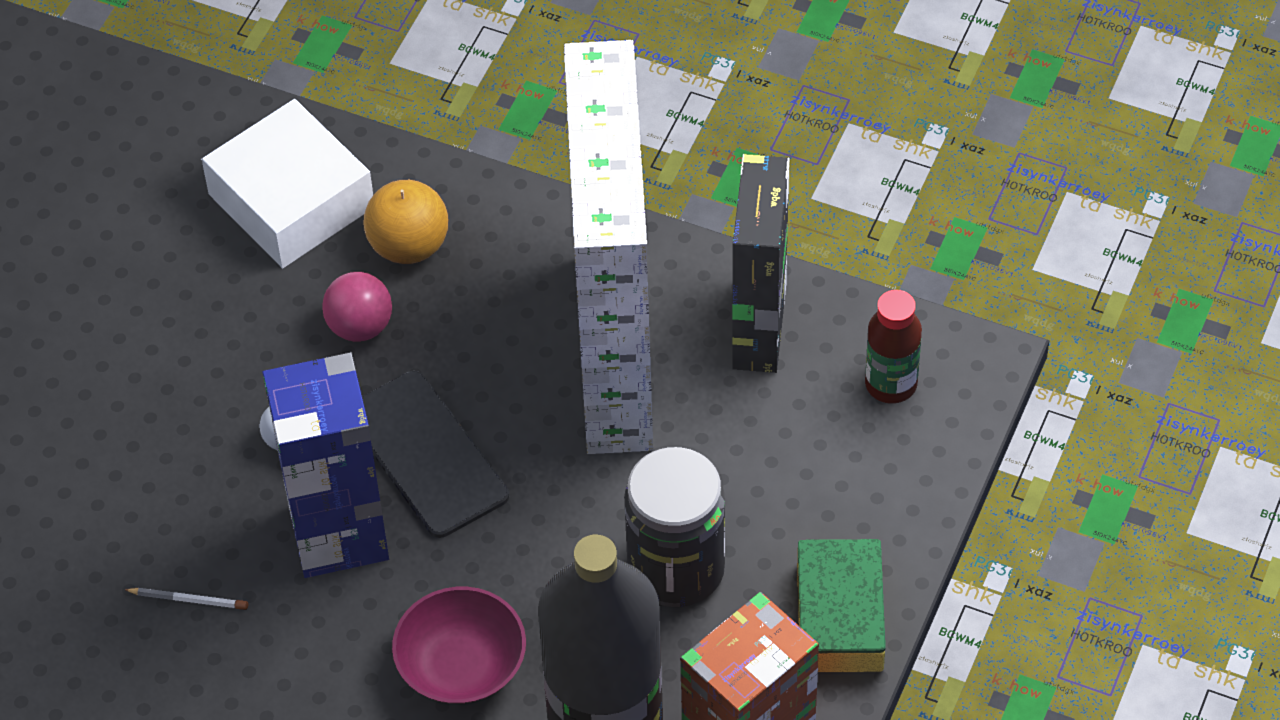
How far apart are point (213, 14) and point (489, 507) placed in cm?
142.0

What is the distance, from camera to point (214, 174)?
2.962 metres

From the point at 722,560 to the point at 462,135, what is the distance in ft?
4.299

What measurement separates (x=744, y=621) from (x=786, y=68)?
59.10 inches

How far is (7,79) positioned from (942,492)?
930mm

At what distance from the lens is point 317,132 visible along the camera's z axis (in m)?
2.979

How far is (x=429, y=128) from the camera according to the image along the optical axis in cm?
396.6

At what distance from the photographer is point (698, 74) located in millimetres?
4003

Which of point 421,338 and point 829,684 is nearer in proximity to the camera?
point 829,684

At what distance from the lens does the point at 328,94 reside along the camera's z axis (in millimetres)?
3998

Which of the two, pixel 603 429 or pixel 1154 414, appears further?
pixel 1154 414

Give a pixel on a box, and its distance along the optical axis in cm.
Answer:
[609, 245], 261.0 cm

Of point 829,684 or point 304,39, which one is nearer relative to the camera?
point 829,684

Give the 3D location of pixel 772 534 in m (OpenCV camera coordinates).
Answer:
(0.108, 0.142, 2.798)

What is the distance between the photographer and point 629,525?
2695mm

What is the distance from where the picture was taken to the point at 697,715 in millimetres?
2637

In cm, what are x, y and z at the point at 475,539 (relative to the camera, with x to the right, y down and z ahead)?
(-13.4, 14.6, 280.1)

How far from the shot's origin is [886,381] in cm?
284.3
